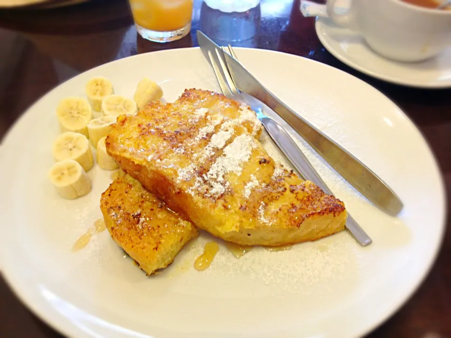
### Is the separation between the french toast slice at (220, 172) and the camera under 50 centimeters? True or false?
true

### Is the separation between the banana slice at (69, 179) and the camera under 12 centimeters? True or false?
false

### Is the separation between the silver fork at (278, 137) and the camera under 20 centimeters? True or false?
false

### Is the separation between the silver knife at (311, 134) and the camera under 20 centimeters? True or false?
false

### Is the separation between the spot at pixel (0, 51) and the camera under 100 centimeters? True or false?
true

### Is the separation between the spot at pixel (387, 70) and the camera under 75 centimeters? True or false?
true

